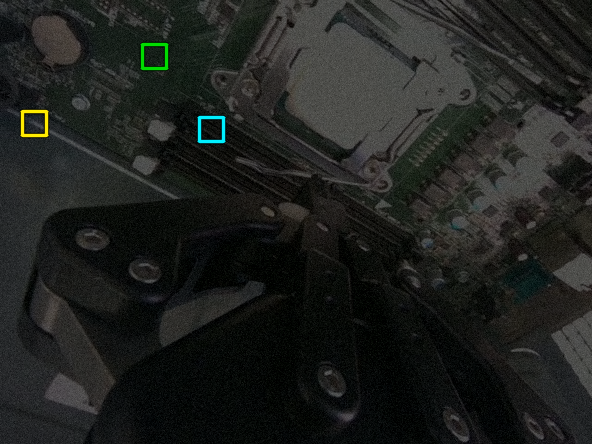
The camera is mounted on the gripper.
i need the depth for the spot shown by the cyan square 17.5 centimetres.
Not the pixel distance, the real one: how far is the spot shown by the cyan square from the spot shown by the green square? 3.9 centimetres.
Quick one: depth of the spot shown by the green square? 16.1 centimetres.
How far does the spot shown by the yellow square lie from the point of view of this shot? 17.3 centimetres.
